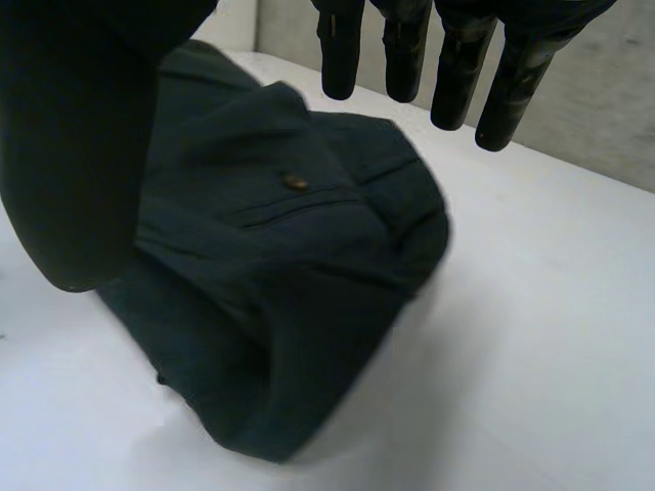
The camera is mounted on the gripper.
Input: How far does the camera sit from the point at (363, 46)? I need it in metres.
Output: 0.760
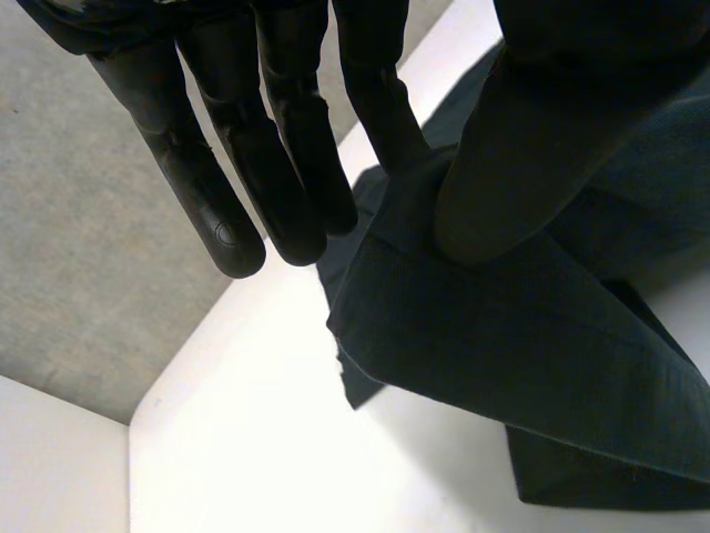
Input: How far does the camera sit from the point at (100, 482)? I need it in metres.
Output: 0.560
